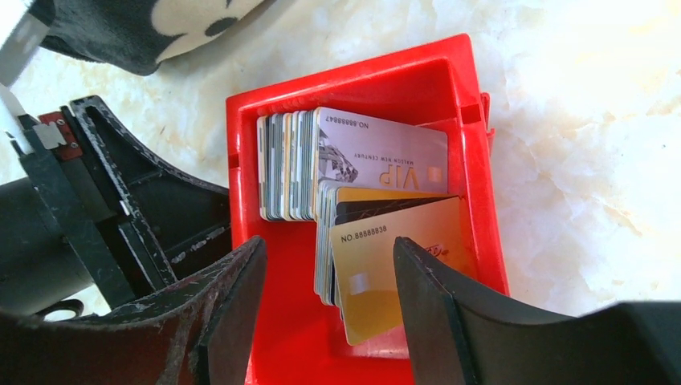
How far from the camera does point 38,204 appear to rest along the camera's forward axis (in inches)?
5.46

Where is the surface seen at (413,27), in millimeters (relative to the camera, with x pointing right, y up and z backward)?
(48, 109, -225)

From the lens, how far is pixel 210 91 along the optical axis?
0.28 metres

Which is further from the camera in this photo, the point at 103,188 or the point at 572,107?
the point at 572,107

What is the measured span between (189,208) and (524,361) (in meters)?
0.16

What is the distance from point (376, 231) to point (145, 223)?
0.327 ft

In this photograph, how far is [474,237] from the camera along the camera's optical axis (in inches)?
5.32

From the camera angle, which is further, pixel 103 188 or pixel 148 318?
pixel 103 188

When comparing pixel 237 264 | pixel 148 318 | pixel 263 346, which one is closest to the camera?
pixel 148 318

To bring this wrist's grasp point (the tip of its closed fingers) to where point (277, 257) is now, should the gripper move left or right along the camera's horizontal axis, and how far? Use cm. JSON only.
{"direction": "left", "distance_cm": 2.9}

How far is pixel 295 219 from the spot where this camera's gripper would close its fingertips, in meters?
0.02

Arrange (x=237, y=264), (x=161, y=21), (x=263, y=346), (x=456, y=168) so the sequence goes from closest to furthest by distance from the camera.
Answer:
(x=237, y=264), (x=263, y=346), (x=456, y=168), (x=161, y=21)

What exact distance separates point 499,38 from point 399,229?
135mm

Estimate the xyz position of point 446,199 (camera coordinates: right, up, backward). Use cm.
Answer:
(5.4, -0.2, -17.6)

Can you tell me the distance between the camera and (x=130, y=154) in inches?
5.81

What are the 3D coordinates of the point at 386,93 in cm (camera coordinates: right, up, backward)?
(2.1, 4.7, -16.2)

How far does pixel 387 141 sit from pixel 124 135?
118 millimetres

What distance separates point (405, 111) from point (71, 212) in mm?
154

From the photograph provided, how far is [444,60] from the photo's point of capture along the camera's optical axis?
0.454 ft

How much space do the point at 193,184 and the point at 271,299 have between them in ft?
0.23

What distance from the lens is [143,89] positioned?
0.32 meters

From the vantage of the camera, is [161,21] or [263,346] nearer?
[263,346]

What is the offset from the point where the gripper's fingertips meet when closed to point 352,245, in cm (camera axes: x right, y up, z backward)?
(0.9, -0.1, -0.2)

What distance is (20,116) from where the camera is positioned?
130 mm

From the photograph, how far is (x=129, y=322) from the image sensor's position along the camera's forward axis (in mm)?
62

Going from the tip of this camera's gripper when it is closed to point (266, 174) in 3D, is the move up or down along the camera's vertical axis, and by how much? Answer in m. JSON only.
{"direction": "up", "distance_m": 0.031}

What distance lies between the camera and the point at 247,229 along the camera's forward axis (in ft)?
0.56
